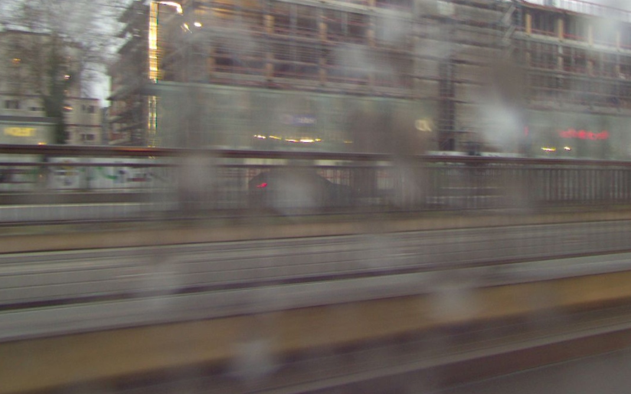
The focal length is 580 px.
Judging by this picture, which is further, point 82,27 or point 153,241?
point 82,27

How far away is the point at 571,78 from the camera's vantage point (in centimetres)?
7121

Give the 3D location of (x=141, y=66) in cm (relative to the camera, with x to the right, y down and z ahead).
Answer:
(-1994, -1436, 6554)

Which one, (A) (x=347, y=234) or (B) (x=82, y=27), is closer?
(A) (x=347, y=234)

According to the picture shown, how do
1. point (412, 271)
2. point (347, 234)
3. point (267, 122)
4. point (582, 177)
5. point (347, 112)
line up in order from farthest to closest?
point (347, 112) → point (267, 122) → point (412, 271) → point (347, 234) → point (582, 177)

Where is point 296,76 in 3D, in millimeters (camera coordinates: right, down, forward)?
(-1760, -10468, 51917)

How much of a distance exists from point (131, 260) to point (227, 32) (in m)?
42.3

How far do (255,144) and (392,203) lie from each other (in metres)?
3.29

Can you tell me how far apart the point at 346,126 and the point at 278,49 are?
42661mm

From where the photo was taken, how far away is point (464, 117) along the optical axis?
61.9 metres

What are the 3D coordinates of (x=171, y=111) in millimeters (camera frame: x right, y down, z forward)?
(-2967, -1685, 11841)

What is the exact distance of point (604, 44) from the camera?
2860 inches

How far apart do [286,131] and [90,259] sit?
569cm

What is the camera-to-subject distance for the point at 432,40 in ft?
194

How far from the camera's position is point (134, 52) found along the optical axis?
2700 inches

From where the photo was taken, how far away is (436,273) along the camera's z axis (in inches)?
477

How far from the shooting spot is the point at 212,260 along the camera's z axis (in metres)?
9.46

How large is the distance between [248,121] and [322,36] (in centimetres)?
4243

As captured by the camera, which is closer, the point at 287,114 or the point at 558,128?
the point at 287,114

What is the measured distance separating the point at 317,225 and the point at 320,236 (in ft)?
0.69

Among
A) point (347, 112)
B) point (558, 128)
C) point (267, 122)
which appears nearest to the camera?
point (267, 122)

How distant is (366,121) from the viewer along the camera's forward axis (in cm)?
1435

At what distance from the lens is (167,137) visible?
12.1 meters
